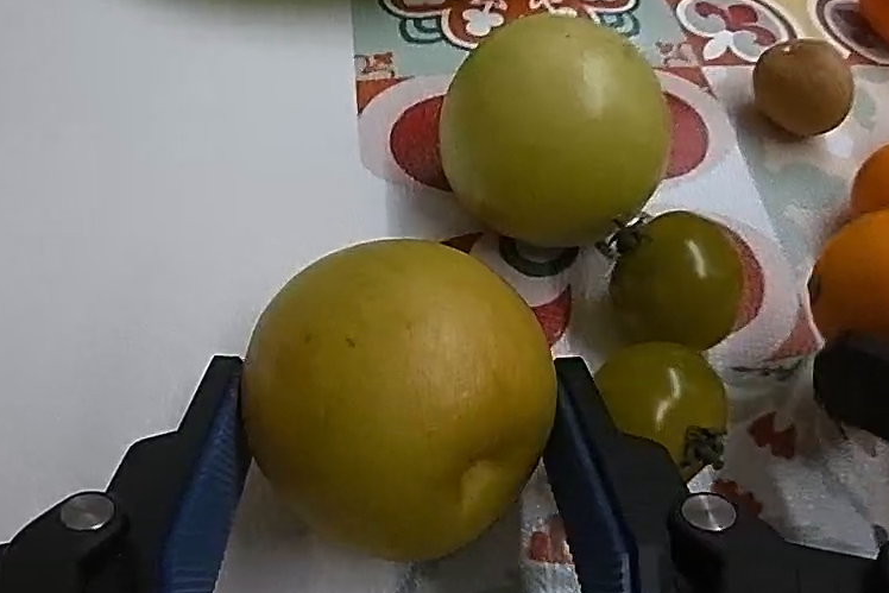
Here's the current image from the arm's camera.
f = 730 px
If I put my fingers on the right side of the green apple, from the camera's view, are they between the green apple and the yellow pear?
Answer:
no
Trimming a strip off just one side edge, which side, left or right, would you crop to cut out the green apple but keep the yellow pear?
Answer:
right
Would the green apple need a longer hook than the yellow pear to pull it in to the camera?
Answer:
yes
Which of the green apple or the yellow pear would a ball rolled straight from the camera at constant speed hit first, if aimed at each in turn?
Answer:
the yellow pear
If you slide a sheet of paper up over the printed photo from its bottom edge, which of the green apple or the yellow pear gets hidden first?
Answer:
the yellow pear
